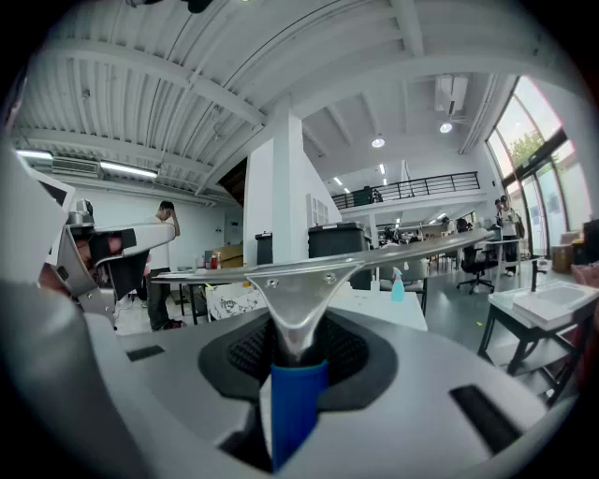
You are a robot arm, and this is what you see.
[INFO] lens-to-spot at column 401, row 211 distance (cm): 501
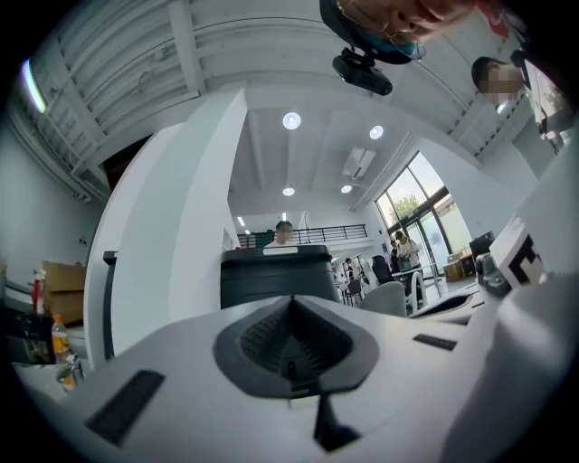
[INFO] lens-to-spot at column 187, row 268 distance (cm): 25
